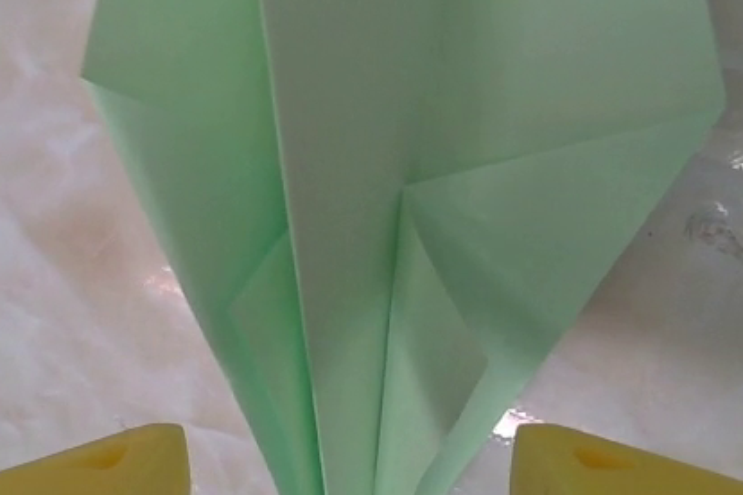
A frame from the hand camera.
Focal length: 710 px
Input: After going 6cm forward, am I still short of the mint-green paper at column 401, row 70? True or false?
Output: false
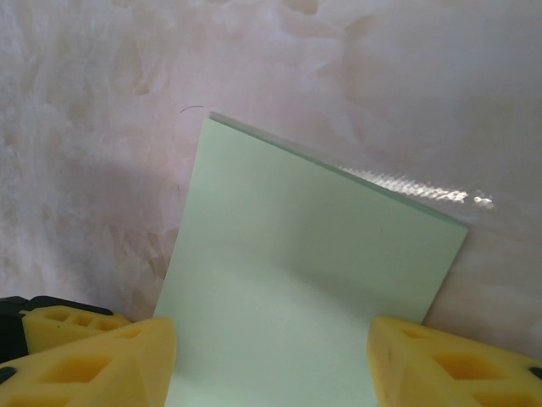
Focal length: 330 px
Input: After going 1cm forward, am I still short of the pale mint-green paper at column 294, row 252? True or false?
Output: true
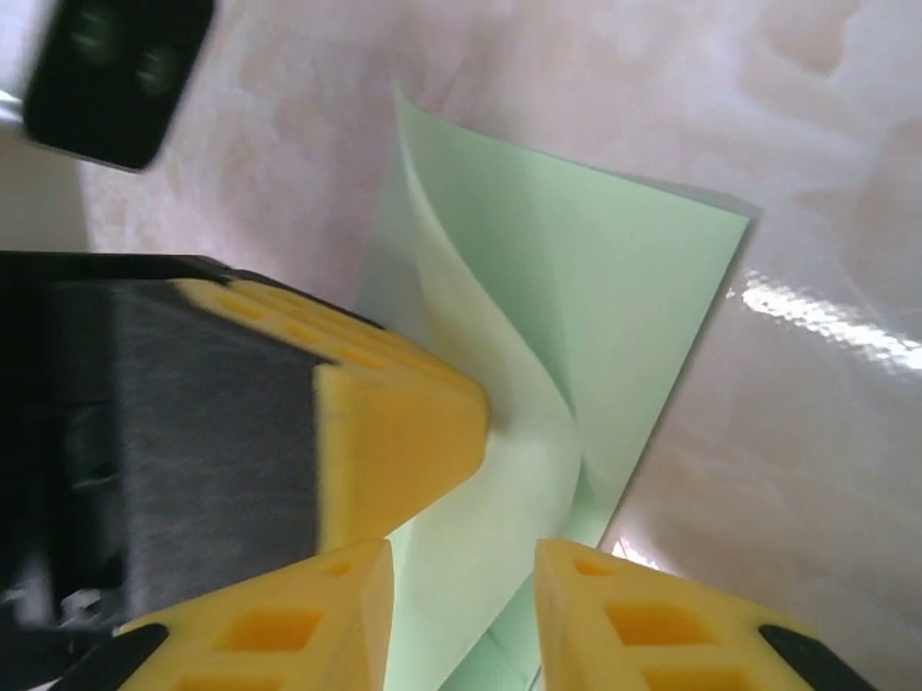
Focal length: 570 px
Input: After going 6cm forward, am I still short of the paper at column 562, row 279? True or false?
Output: false
